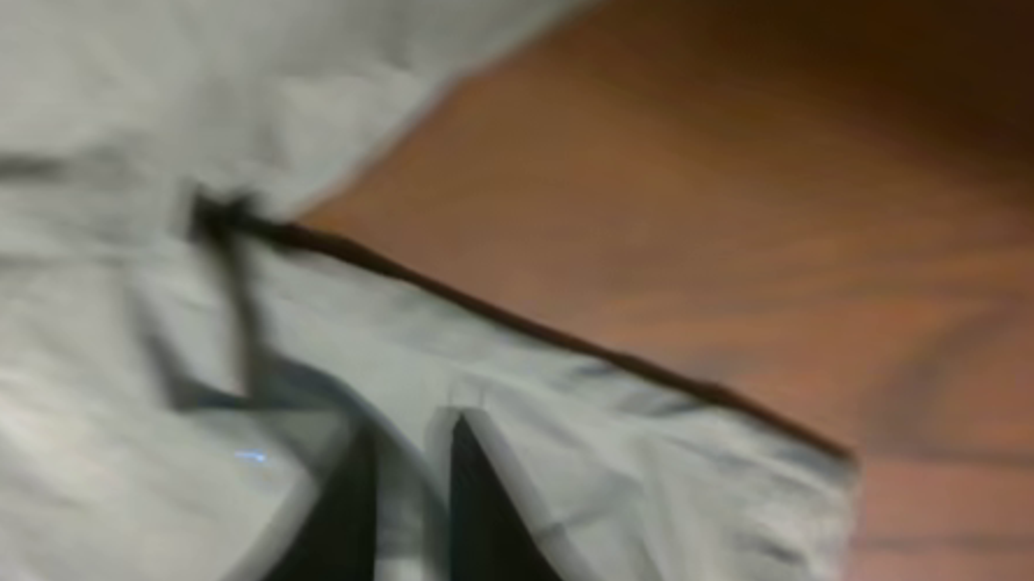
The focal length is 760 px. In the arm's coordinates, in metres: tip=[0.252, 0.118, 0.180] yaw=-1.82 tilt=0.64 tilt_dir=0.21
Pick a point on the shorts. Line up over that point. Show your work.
Shorts: pixel (142, 12)
Where the gripper would land: (583, 359)
Gap right in the picture ≈ -0.197 m
Gap up in the picture ≈ 0.153 m
Picture right, in the arm's axes = (cos(yaw), sin(yaw)) = (cos(-1.82), sin(-1.82)) = (-0.247, -0.969)
Picture up, in the arm's axes = (-sin(yaw), cos(yaw)) = (0.969, -0.247)
Move = gap right * picture right + gap up * picture up = -0.197 * (-0.247, -0.969) + 0.153 * (0.969, -0.247) = (0.197, 0.153) m
Target = tip + move = (0.252, 0.118) + (0.197, 0.153) = (0.449, 0.271) m
Length of the move = sqrt(0.197^2 + 0.153^2) = 0.249 m
Already lined up (within 0.02 m)? 0.249 >= 0.02, so no
